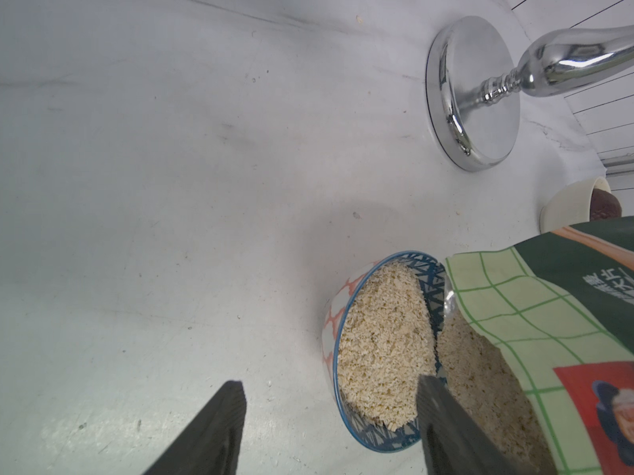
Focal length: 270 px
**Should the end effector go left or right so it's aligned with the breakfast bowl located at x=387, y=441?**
right

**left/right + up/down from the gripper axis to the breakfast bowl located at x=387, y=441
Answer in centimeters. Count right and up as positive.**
[4.5, -9.7]

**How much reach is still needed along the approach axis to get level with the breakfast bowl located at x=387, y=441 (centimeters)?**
3.4

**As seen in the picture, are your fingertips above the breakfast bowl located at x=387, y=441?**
yes

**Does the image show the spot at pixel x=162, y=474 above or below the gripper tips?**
below

